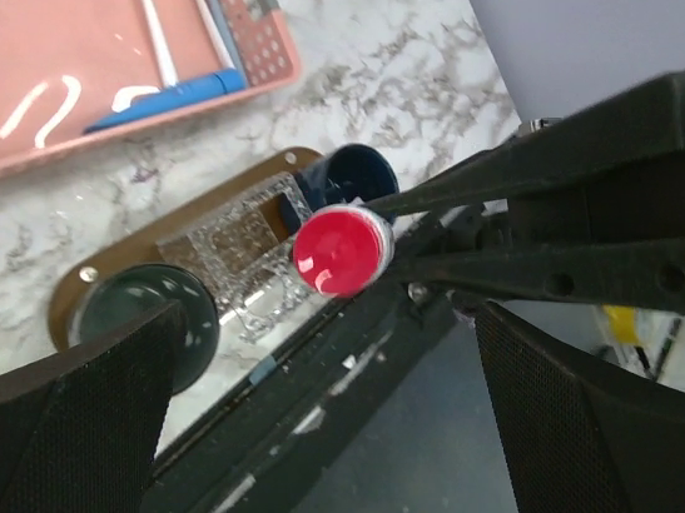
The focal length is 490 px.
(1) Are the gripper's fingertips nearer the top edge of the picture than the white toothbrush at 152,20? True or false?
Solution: false
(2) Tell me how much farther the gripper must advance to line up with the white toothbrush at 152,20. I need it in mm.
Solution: 357 mm
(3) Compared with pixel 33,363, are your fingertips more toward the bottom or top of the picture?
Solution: top
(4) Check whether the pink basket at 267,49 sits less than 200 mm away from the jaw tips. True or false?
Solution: false
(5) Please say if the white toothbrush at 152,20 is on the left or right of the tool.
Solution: left
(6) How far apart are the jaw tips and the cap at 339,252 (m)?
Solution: 0.018 m
